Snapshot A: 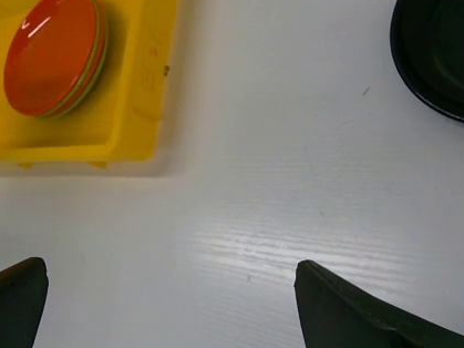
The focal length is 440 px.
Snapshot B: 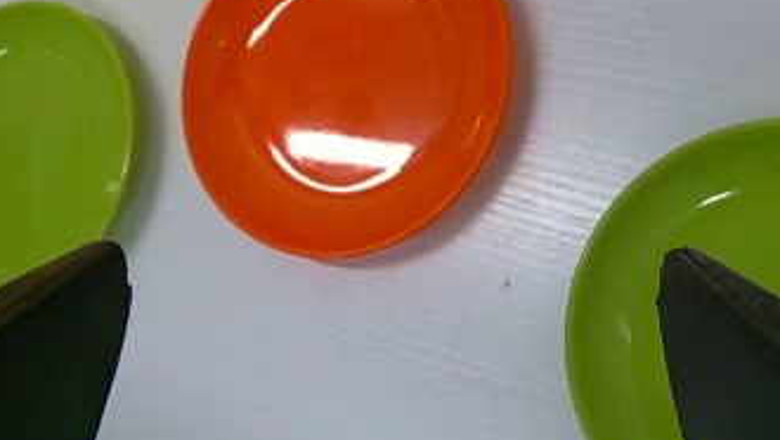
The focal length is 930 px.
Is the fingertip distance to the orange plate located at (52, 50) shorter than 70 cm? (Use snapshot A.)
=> Yes.
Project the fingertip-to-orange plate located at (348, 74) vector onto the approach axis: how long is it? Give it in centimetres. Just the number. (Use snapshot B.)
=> 19.5
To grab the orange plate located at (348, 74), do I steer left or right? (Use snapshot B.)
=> left
